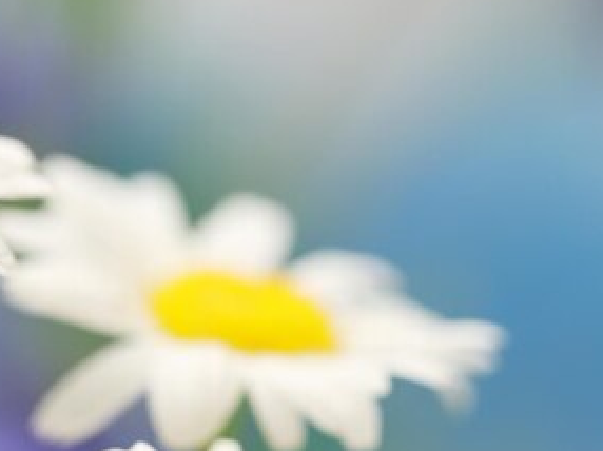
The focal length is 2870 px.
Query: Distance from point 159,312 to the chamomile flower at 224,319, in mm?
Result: 7
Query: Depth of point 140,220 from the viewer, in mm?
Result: 248
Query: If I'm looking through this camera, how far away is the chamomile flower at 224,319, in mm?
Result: 228
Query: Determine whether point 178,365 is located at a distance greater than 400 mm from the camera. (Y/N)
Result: N
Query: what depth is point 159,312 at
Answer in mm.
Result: 233
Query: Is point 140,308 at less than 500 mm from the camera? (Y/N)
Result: Y
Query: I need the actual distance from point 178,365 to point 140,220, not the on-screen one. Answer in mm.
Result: 36
